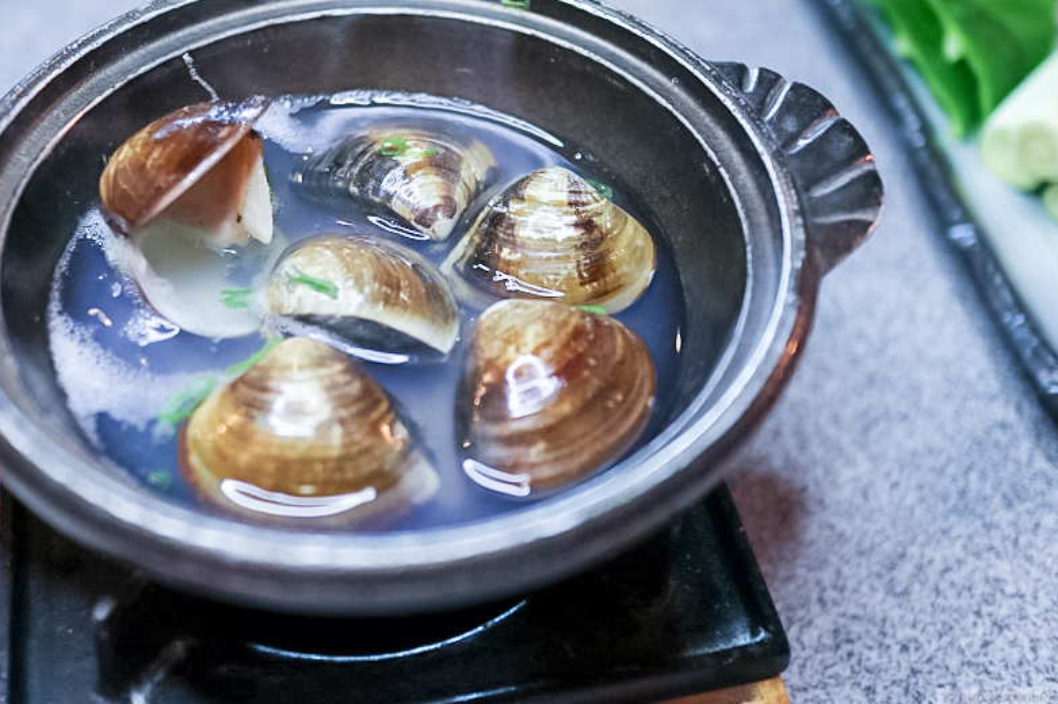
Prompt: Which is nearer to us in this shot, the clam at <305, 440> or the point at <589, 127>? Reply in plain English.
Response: The clam at <305, 440>.

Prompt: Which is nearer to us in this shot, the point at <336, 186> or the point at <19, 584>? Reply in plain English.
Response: The point at <19, 584>.

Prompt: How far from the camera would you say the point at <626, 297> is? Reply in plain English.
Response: 28.2 cm from the camera.

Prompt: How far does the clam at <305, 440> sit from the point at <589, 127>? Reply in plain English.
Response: Looks like 10.9 cm.

